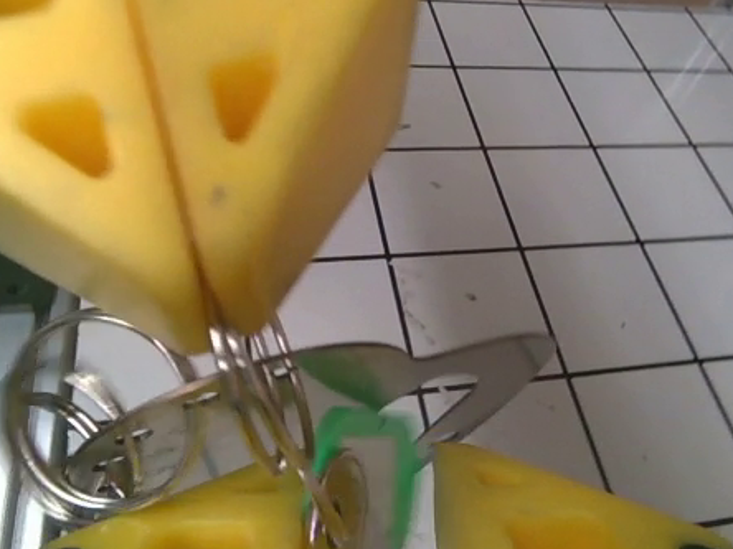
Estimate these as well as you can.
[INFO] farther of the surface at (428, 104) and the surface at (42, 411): The surface at (428, 104)
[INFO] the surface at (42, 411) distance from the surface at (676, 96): 0.586 meters
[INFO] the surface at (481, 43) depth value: 0.602 meters
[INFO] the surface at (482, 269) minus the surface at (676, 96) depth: -0.149 meters
